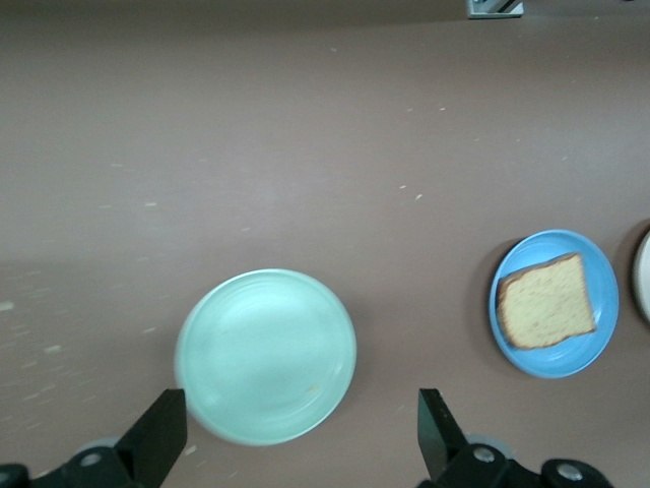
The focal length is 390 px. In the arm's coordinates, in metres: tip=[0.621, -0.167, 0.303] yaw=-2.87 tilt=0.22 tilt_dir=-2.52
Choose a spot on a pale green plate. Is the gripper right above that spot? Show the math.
Pale green plate: pixel (265, 357)
Where the gripper would land: (267, 298)
Offset right in the image ≈ -0.005 m
Offset up in the image ≈ -0.069 m
Image right, in the arm's axes = (cos(yaw), sin(yaw)) = (cos(-2.87), sin(-2.87)) = (-0.963, -0.268)
Image up, in the arm's axes = (-sin(yaw), cos(yaw)) = (0.268, -0.963)
Move = offset right × image right + offset up × image up = -0.005 × (-0.963, -0.268) + (-0.069) × (0.268, -0.963) = (-0.014, 0.068) m
Target = tip + move = (0.621, -0.167) + (-0.014, 0.068) = (0.607, -0.099) m
Distance to move = √((-0.014)² + 0.068²) = 0.069 m
Lined up (within 0.02 m)? 0.069 ≥ 0.02, so no
